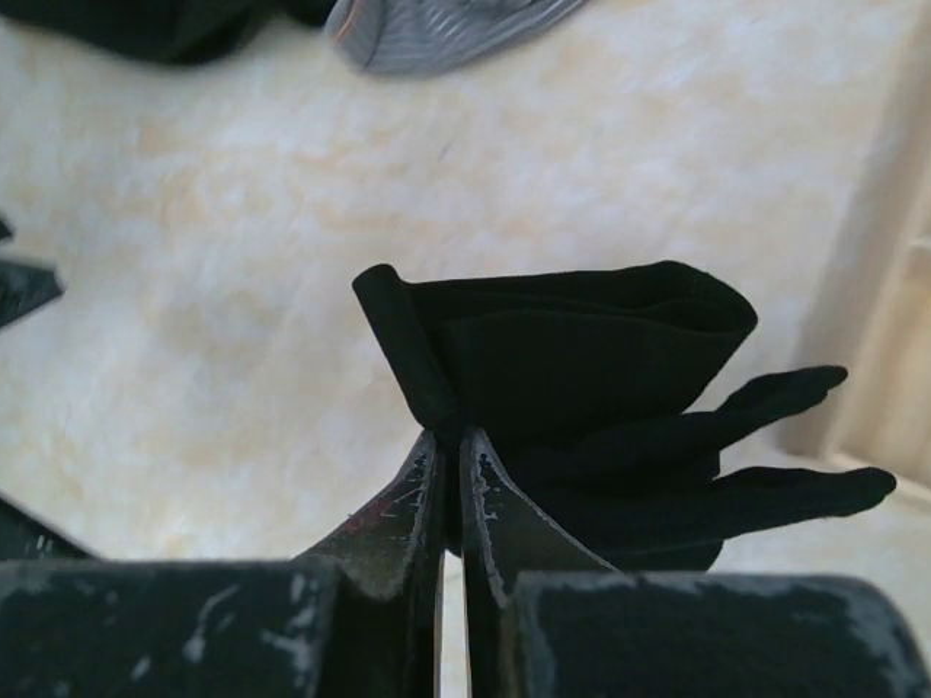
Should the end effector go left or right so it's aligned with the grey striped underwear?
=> left
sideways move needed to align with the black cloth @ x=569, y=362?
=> 30 mm to the right
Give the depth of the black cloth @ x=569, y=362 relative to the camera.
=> 172 mm
